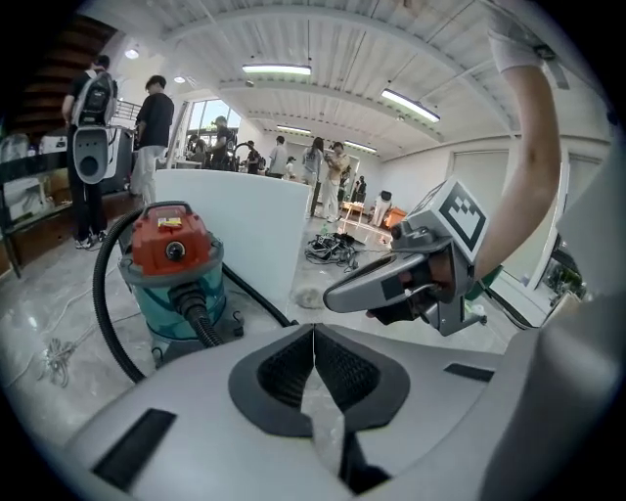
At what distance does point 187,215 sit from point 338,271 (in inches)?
41.00

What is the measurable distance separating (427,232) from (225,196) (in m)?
0.634

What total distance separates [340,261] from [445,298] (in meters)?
1.213

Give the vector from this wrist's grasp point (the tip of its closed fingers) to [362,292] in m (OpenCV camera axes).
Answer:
(0.037, -0.019, 0.015)

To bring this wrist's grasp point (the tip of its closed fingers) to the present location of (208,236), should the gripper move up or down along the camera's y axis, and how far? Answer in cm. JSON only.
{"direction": "up", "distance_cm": 10.4}

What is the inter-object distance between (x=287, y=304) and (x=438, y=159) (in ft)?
16.018

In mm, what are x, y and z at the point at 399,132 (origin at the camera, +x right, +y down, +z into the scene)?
(2474, -3408, 3136)

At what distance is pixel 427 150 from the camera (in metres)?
3.171

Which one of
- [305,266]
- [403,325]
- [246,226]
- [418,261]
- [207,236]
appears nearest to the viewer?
[418,261]

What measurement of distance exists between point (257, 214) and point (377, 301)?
0.554m

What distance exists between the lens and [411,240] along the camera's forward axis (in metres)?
0.140

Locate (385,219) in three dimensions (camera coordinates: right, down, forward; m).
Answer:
(2.202, -0.995, 4.094)

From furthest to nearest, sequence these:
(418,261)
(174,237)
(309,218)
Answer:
(309,218) → (174,237) → (418,261)

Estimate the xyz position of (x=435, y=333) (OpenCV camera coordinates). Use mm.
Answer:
(772, 501, 697)

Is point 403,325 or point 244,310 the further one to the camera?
point 403,325

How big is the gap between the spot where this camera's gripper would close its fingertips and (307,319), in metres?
0.620

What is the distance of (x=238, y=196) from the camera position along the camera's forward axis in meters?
0.522

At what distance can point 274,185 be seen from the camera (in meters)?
0.520

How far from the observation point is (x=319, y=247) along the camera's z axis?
4.482ft

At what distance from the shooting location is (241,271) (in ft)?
2.174

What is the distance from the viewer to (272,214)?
57.0 centimetres

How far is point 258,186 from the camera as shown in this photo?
0.515m

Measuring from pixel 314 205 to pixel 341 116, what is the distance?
2.971 metres

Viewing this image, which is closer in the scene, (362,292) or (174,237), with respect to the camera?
(362,292)

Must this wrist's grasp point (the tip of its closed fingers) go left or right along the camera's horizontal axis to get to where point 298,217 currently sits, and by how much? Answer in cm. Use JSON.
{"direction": "left", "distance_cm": 6.1}

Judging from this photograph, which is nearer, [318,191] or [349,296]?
[349,296]

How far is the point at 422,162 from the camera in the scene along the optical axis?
343.5 cm
